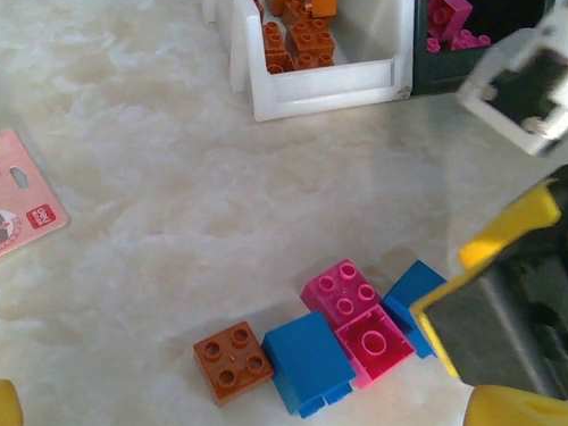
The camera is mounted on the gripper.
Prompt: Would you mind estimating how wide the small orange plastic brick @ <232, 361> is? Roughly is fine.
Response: I'd say 3 centimeters.

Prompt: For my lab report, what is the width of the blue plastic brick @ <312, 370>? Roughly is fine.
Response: Looks like 4 centimeters.

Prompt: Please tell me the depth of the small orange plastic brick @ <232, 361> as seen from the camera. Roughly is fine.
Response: Depth: 23 centimeters.

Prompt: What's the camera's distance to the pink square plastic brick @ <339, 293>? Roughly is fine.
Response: About 25 centimeters.

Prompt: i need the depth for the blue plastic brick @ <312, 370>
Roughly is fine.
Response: Close to 22 centimeters.

